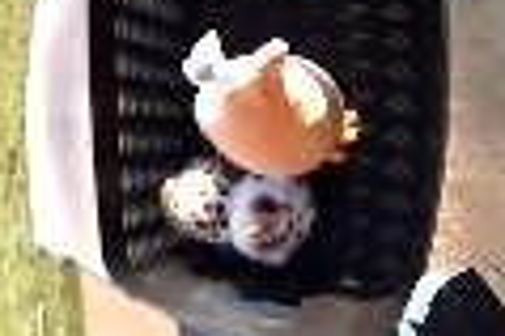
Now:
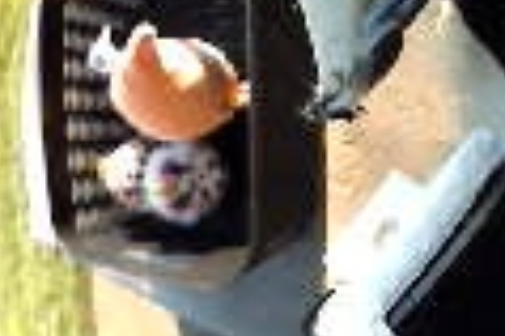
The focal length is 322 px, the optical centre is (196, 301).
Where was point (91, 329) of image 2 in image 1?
[80, 329]
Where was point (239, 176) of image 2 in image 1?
[324, 213]
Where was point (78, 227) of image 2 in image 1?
[131, 258]
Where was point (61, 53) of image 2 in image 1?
[113, 44]
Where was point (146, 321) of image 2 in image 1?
[143, 321]
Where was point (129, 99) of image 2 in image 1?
[228, 124]
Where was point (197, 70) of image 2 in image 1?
[322, 103]
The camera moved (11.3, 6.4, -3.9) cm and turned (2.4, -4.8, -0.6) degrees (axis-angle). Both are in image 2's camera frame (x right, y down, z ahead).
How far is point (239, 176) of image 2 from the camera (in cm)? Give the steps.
In image 1: (324, 213)
Lens distortion: too large to triangulate
Estimated depth: about 34.8 cm
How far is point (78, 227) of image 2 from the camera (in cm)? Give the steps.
In image 1: (131, 258)
Lens distortion: too large to triangulate
Estimated depth: about 40.8 cm
